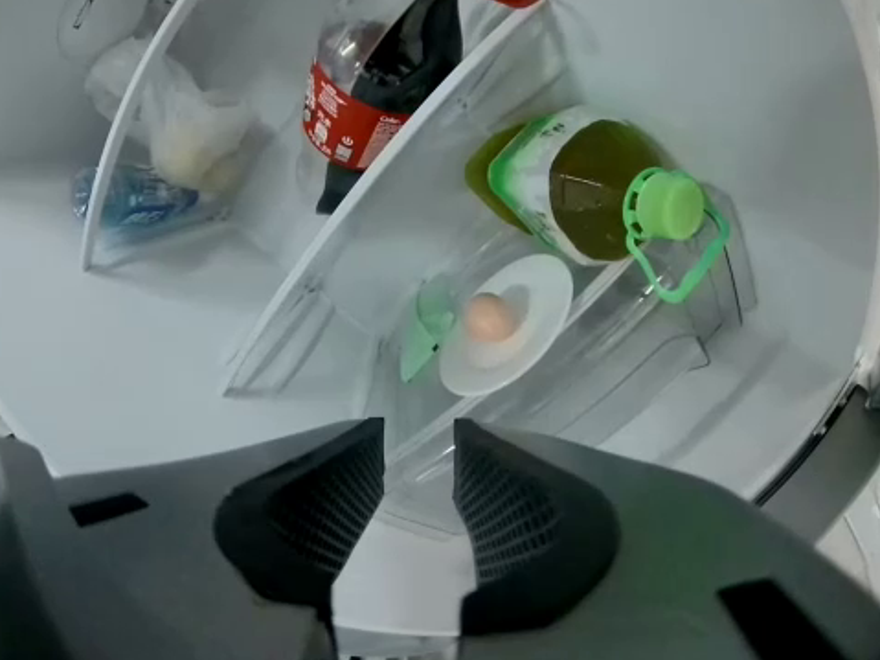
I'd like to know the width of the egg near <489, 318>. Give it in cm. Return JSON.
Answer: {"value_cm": 4.4}
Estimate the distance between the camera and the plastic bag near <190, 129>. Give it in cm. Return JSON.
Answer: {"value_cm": 23.8}
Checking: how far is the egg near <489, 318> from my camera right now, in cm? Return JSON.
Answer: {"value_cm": 22.9}
